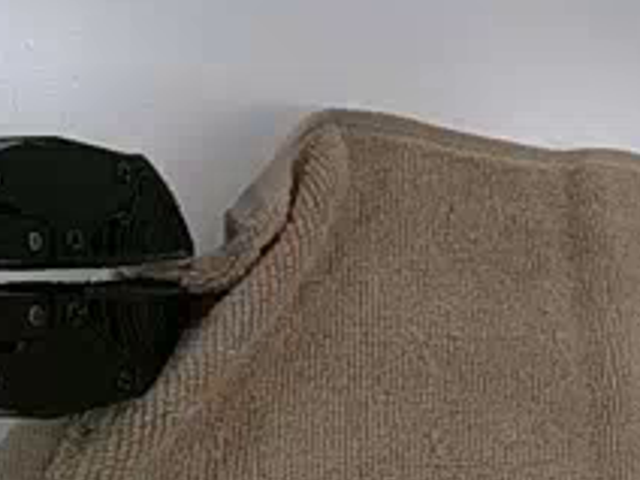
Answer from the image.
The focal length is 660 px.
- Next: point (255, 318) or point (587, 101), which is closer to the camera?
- point (255, 318)
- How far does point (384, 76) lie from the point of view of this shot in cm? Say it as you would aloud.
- twenty-six centimetres
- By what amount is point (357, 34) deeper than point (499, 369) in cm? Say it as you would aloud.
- four centimetres
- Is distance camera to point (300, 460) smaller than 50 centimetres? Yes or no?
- yes
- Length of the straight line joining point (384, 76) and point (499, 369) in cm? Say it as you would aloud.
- twelve centimetres
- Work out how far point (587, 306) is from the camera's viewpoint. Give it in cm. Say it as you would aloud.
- twenty-four centimetres
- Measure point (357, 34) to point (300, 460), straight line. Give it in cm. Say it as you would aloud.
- seventeen centimetres
